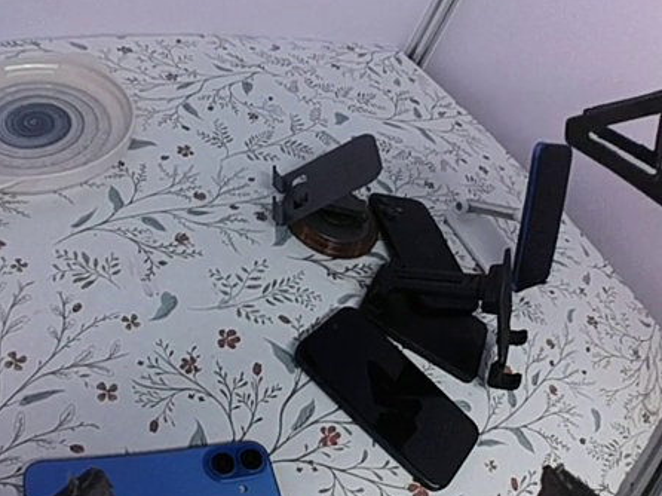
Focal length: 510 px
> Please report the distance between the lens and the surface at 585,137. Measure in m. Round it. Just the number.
0.26
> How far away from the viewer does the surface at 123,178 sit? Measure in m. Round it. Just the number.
0.40
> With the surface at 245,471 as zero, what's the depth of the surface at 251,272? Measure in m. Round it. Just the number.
0.12
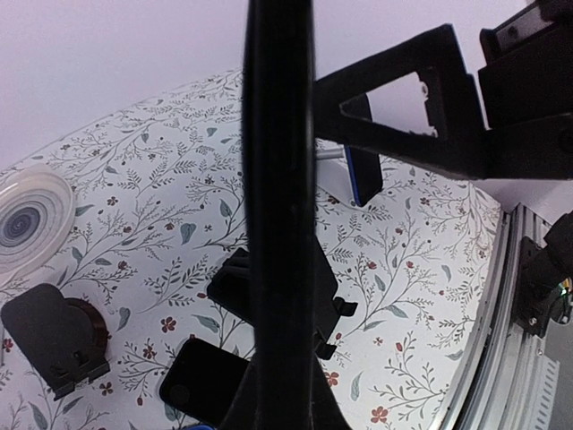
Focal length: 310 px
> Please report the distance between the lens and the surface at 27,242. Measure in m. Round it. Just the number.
0.30
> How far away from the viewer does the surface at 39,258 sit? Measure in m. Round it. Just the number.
0.28
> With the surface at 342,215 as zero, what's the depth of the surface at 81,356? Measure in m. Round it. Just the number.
-0.20
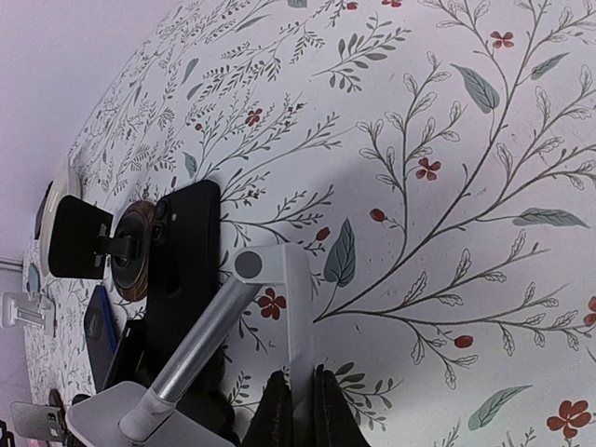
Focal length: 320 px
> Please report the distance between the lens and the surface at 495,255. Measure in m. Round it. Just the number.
0.12
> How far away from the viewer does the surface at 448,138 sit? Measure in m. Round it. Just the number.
0.14
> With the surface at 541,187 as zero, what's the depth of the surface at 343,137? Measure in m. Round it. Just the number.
0.06
